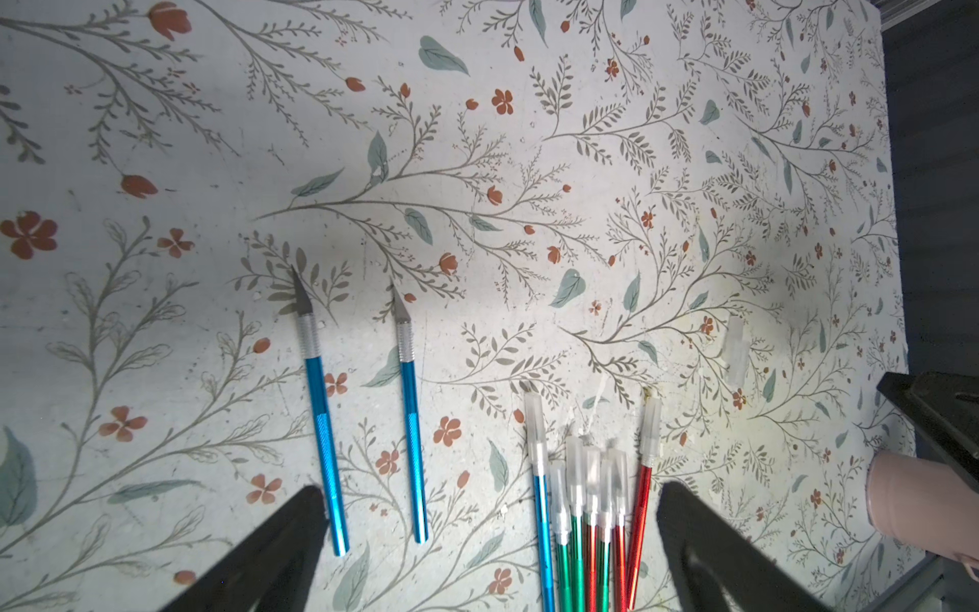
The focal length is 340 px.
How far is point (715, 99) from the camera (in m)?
0.319
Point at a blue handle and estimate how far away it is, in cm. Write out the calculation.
Position in the image: (314, 366)
Edges: (312, 358), (343, 555)
Span in the image = sqrt((343 - 312)**2 + (555 - 358)**2) = 199 px
True span ~ 9.3 cm
Depth = focal length * true span / span in the image = 340 * 9.3 / 199 = 15.9 cm
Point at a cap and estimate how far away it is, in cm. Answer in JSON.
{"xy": [532, 400], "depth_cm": 22.0}
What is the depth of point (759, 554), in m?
0.069
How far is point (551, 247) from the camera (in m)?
0.238
